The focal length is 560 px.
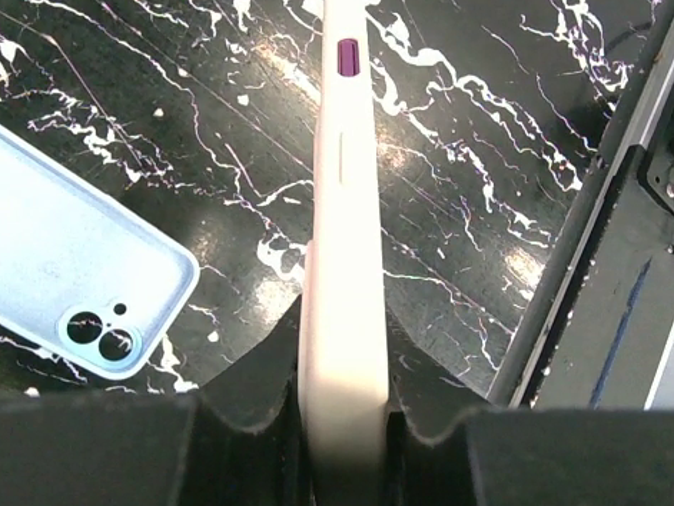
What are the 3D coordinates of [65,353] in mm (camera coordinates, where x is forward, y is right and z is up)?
(278, -133, -49)

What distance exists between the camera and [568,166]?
0.444m

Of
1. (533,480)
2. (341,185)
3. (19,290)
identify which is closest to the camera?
(533,480)

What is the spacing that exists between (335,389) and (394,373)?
0.018 meters

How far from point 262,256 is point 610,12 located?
38.2 centimetres

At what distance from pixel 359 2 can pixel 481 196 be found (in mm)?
267

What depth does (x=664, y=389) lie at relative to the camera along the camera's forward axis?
0.493m

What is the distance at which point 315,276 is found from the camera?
0.302 feet

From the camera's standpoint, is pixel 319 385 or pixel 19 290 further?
pixel 19 290

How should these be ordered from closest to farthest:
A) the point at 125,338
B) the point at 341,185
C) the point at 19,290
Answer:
the point at 341,185 → the point at 19,290 → the point at 125,338

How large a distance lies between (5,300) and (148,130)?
0.109m

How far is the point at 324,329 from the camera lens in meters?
0.084

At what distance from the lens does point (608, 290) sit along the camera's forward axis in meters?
0.458

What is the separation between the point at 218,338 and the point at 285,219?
3.10 inches

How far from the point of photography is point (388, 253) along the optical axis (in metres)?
0.366

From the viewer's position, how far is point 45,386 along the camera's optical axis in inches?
10.90

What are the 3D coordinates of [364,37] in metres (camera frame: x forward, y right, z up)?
(0.144, 0.007, 0.056)

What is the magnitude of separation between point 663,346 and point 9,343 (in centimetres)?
50.0

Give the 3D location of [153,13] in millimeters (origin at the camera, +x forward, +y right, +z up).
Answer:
(301, -99, 130)

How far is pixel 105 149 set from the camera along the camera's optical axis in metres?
0.290

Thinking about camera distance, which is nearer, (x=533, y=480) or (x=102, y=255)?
(x=533, y=480)

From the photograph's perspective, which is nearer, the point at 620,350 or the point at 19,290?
the point at 19,290

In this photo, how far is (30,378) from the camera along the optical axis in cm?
27.4
